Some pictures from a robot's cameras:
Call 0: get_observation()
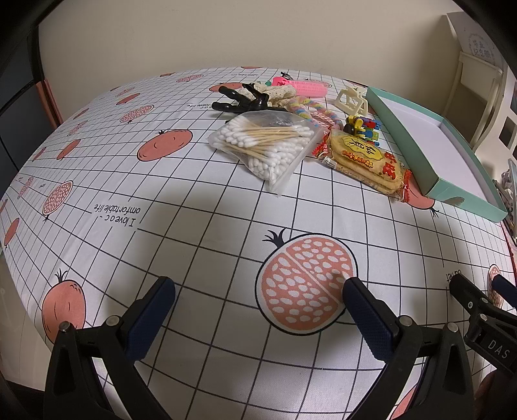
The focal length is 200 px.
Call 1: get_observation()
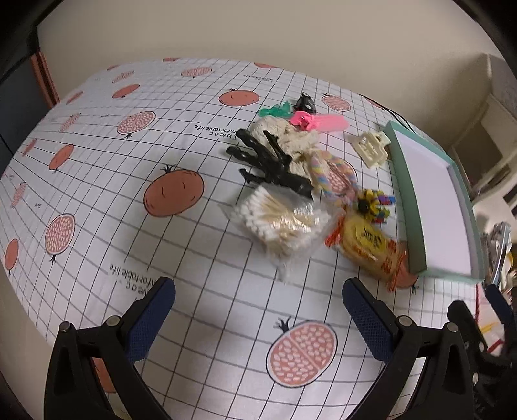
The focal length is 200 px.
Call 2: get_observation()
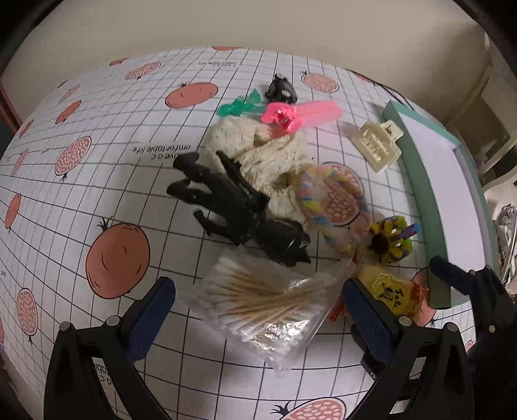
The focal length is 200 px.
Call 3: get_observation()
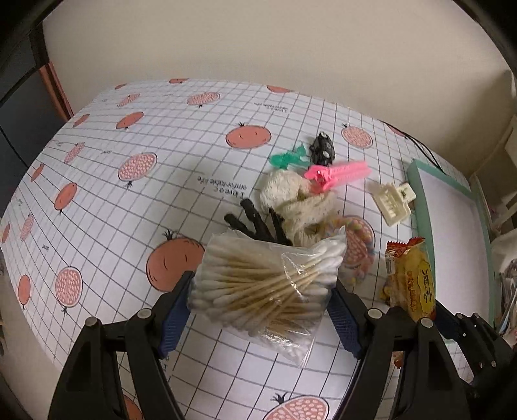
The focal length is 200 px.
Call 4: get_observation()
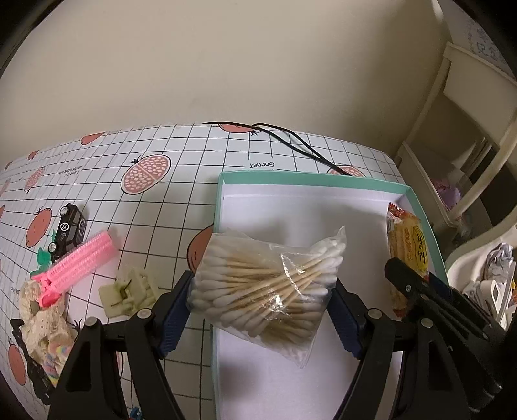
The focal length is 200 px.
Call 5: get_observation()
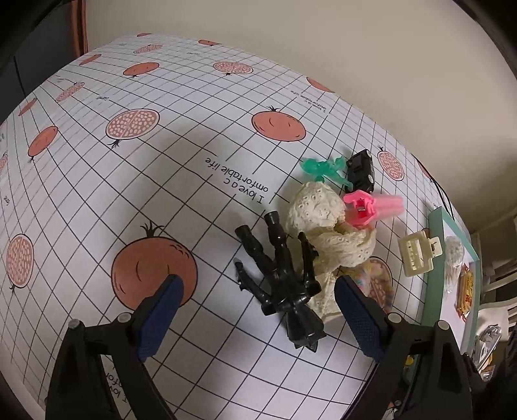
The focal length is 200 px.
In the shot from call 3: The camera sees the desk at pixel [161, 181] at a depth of 24.8 centimetres.
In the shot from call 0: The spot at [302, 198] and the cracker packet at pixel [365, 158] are 7.0 centimetres apart.
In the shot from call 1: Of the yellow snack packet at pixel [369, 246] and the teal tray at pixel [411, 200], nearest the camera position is the yellow snack packet.
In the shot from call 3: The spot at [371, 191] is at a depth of 25.0 centimetres.
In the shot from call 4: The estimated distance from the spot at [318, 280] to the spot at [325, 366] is 8.8 centimetres.
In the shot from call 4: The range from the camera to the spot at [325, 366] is 11.8 centimetres.
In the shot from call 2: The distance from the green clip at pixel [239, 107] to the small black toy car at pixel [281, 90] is 4.8 centimetres.
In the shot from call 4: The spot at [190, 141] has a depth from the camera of 24.8 centimetres.
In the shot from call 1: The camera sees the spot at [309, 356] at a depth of 16.1 centimetres.
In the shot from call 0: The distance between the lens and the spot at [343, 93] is 24.4 centimetres.
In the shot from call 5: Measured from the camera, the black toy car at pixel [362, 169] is 19.7 centimetres away.
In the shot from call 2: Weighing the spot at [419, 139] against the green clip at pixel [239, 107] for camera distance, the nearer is the green clip at pixel [239, 107].
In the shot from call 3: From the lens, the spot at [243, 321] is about 8.7 centimetres away.
